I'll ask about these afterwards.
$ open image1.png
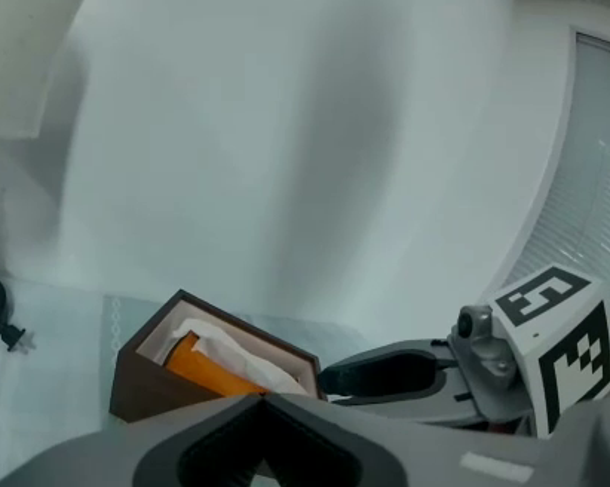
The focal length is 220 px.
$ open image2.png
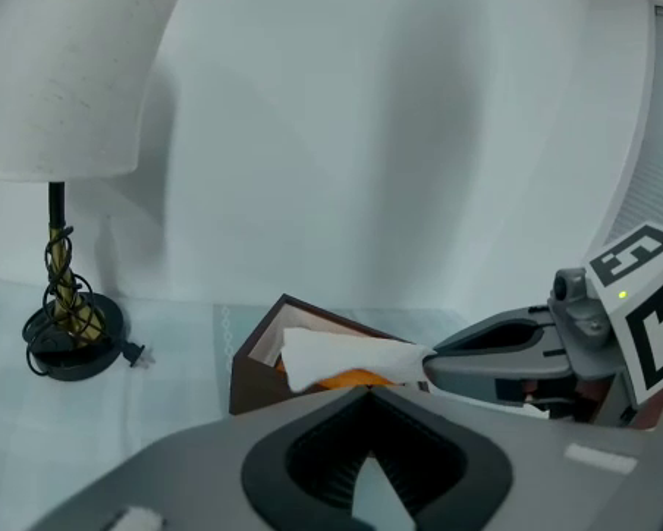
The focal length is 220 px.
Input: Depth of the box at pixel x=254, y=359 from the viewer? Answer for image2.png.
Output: The camera is 0.199 m from the box at pixel x=254, y=359.
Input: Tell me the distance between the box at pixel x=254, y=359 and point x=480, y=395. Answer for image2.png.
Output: About 0.193 m.
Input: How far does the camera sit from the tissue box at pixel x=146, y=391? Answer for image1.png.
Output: Estimated at 0.125 m.
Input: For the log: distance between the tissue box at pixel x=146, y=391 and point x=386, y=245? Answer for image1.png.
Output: Roughly 0.674 m in a straight line.
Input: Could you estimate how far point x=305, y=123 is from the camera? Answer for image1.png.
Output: Depth: 0.362 m.
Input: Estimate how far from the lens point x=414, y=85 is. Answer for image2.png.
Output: Close to 0.307 m.
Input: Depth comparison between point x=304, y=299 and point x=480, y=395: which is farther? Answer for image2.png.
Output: Point x=304, y=299 is further away.
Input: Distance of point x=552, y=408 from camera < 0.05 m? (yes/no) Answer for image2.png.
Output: no
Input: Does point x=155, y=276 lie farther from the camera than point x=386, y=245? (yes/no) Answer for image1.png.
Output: no
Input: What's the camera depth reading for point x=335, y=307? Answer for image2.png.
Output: Point x=335, y=307 sits about 0.486 m away.
